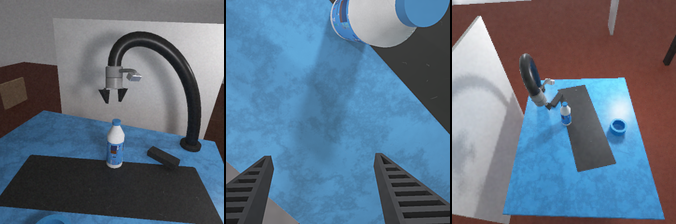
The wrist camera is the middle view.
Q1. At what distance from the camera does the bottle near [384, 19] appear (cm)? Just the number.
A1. 15.1

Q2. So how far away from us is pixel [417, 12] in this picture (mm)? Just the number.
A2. 125

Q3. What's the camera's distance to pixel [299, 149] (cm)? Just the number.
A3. 36.2

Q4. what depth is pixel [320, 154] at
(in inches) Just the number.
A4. 14.7

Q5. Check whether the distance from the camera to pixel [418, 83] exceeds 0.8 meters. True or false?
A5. false

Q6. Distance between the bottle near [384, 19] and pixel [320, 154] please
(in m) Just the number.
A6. 0.275

